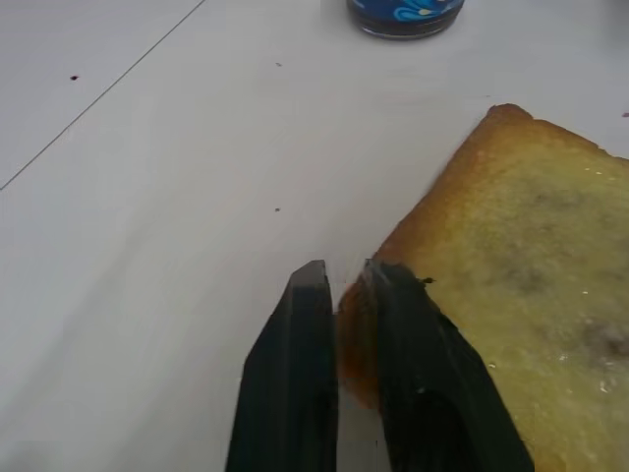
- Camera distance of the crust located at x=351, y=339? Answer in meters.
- 0.096 meters
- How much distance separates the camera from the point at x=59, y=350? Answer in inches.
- 5.3 inches
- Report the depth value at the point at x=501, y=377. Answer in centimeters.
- 9.0 centimeters
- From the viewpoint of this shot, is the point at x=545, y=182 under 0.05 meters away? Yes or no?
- no
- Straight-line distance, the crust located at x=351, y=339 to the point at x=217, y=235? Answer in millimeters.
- 77 millimeters
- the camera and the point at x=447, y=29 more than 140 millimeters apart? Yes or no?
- yes
